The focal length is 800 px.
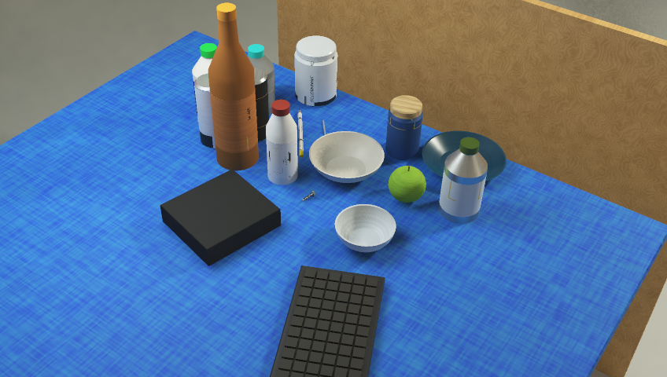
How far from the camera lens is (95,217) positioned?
1.316m

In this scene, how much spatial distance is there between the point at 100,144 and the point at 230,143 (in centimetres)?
26.6

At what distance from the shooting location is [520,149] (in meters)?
1.818

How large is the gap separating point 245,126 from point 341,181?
0.189 metres

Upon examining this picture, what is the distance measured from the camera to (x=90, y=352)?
1110 millimetres

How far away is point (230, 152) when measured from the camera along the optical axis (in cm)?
138.8

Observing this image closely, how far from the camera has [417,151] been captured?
144.2cm

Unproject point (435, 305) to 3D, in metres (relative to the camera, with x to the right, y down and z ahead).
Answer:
(0.152, 0.175, 1.186)

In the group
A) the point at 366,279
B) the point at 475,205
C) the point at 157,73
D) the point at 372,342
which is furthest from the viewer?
the point at 157,73

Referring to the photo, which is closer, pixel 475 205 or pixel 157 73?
pixel 475 205

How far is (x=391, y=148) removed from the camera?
1432 millimetres

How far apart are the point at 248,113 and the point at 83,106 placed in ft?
1.316

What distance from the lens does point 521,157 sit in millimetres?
1829

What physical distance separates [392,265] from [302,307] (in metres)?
0.172

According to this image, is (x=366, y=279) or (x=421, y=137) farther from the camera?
(x=421, y=137)

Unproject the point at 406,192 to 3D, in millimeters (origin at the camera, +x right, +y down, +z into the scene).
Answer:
(121, 7, 1322)

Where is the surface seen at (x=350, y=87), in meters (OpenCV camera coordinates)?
(0.043, -0.258, 2.029)

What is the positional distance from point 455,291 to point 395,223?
146 mm

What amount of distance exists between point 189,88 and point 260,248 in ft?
1.583

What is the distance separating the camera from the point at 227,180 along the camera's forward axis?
4.381 feet

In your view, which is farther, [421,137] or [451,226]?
[421,137]

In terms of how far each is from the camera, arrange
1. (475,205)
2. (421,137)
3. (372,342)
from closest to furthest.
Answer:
(372,342), (475,205), (421,137)

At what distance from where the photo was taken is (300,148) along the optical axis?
145.3 cm
